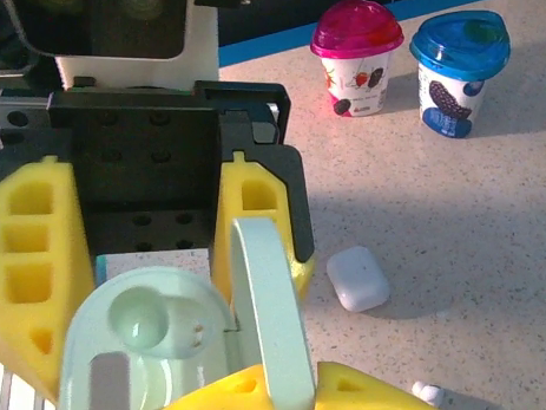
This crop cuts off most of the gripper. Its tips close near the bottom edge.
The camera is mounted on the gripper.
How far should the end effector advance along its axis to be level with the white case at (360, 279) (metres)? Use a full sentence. Moving straight along its axis, the tool tip reaches the level of the white case at (360, 279) after 0.264 metres.
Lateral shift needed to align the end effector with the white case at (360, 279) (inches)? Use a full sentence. The lateral shift required before the jaws line up with the white case at (360, 279) is 2.2 inches right.
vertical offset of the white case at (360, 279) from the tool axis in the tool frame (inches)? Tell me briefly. Go 5.9 inches down.
